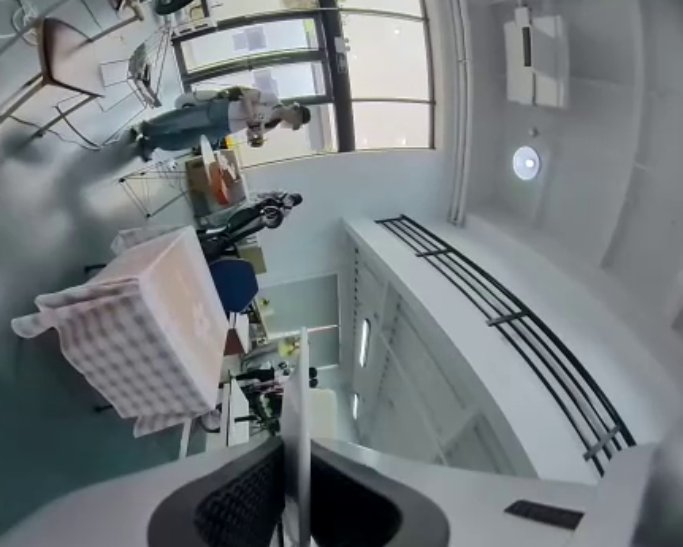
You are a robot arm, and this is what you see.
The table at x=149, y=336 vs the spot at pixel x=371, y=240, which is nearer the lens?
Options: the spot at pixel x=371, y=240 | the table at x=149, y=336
the table at x=149, y=336
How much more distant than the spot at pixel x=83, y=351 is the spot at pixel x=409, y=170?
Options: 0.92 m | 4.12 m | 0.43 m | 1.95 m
4.12 m
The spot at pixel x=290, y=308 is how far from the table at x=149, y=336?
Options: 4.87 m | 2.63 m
4.87 m
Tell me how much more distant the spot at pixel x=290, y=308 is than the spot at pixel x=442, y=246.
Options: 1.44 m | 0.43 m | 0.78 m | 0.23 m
1.44 m
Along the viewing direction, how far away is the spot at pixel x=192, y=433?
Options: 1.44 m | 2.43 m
1.44 m
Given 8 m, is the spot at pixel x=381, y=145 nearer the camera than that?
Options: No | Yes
Yes
